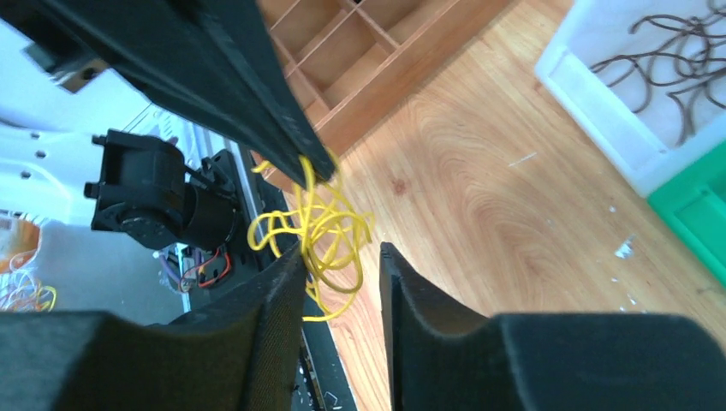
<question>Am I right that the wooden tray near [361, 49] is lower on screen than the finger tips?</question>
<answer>No.</answer>
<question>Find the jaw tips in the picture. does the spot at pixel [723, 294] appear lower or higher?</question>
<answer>Lower.</answer>
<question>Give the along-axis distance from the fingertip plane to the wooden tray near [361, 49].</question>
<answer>30.3cm.</answer>
